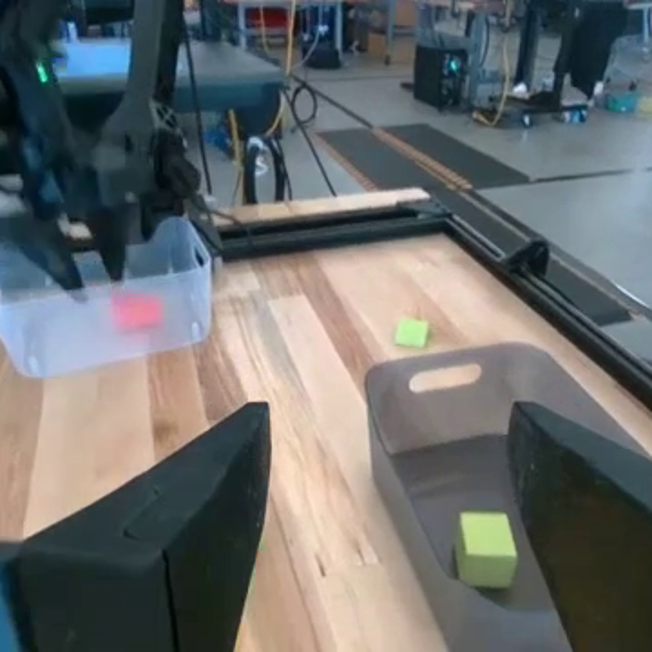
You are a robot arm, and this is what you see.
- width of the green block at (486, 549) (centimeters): 3.3
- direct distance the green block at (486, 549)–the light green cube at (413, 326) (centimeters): 27.4
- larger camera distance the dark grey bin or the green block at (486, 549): dark grey bin
